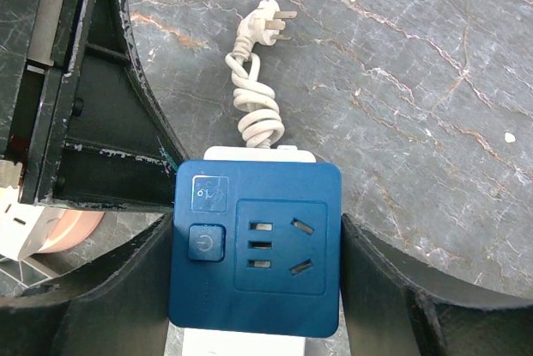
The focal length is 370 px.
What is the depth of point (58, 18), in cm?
12.9
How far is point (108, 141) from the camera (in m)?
0.154
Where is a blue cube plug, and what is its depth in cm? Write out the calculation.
Pixel: (254, 271)
Endpoints: (252, 332), (258, 162)
Size in the image = √((258 - 252)² + (332 - 162)²) = 170 px
Physical size ≈ 5.8 cm
Depth = focal length × physical size / size in the image = 370 × 5.8 / 170 = 12.6 cm
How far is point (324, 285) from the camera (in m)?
0.123
